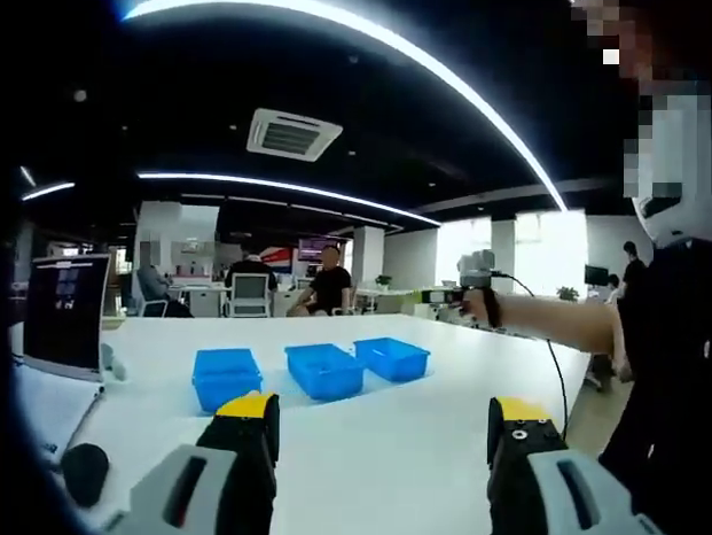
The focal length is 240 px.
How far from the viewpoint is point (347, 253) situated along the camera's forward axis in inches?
214.98

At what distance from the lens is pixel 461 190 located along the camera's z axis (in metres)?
3.752

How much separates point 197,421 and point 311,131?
2.563m

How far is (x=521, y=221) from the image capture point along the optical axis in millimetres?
4120

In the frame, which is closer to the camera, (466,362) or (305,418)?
(305,418)

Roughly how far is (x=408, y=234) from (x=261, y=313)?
3.806 m

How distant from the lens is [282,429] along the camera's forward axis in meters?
0.270

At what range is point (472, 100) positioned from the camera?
4.971 feet

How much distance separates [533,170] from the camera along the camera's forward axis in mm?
2313

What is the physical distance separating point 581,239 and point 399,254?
156.10 inches

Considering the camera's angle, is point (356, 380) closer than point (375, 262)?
Yes

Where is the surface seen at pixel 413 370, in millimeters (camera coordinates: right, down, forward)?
(124, 225, 487)

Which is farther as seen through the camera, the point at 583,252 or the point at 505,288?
the point at 505,288

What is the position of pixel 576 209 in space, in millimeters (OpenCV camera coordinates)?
(4028, -1221, 3015)

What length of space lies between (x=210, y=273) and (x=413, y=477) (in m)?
4.079

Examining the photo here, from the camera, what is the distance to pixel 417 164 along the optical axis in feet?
10.202

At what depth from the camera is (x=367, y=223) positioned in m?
5.399

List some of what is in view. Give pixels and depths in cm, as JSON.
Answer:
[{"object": "table", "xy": [429, 451], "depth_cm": 23.0}]
